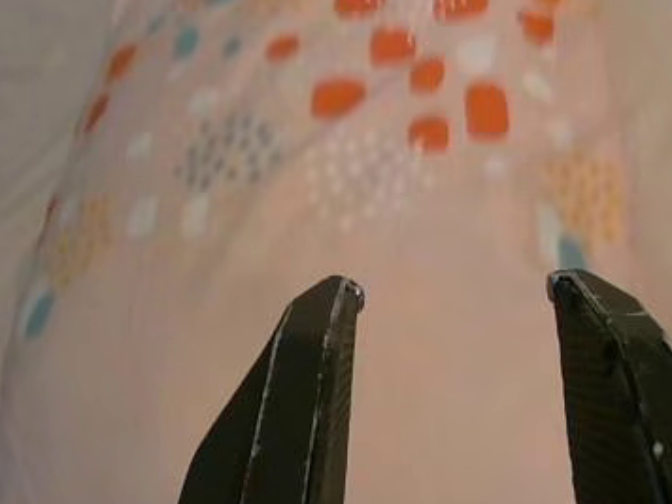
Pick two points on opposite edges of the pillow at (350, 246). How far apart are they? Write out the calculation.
Actual size ≈ 33.1 cm
Edges: (38, 246), (627, 246)
Size in pixels = 627 - 38 = 589 px
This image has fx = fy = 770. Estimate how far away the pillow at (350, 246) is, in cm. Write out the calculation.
Depth = focal length * actual size / size in pixels = 770 * 33.1 / 589 = 43.3 cm
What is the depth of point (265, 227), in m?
0.379
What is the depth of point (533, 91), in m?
0.422
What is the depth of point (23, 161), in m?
0.683
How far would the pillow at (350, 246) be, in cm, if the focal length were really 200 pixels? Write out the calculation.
Depth = focal length * actual size / size in pixels = 200 * 33.1 / 589 = 11.2 cm
